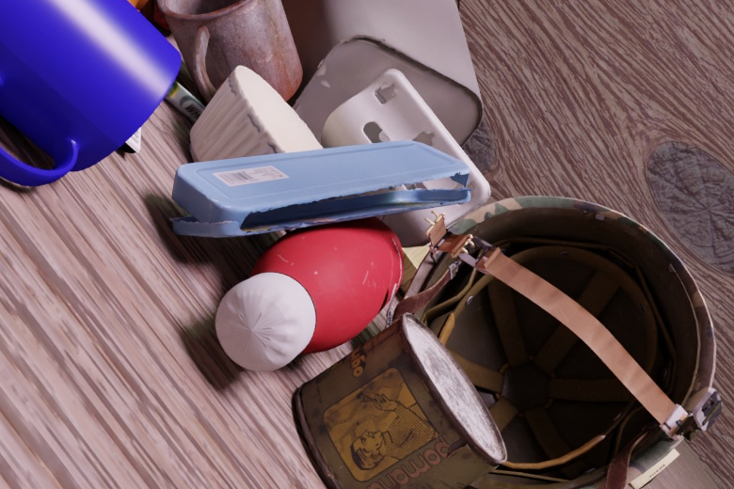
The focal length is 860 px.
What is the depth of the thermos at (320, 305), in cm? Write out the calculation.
Opposite edges: (214, 325), (403, 253)
True size across the view: about 11.8 cm
Size in pixels = sqrt((403 - 214)^2 + (325 - 253)^2) = 202 px
Depth = focal length * true size / size in pixels = 860 * 11.8 / 202 = 50.2 cm
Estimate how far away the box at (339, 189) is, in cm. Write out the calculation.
Opposite edges: (174, 203), (469, 170)
True size across the view: about 18.0 cm
Size in pixels = sqrt((469 - 174)^2 + (203 - 170)^2) = 297 px
Depth = focal length * true size / size in pixels = 860 * 18.0 / 297 = 52.1 cm
